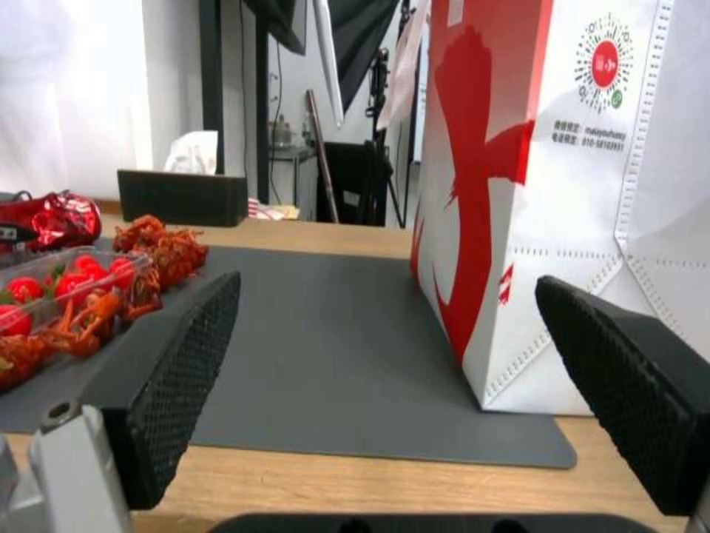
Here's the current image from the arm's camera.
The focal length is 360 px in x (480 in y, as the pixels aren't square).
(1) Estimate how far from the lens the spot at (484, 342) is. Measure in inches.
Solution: Around 10.8 in
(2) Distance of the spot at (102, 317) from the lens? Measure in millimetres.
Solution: Around 316 mm
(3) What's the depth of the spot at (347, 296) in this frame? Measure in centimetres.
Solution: Around 46.5 cm
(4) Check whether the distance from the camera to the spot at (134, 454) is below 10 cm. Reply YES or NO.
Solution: YES
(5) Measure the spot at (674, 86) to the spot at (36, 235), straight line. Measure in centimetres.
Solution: Around 70.1 cm
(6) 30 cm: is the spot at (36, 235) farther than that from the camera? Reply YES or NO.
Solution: YES
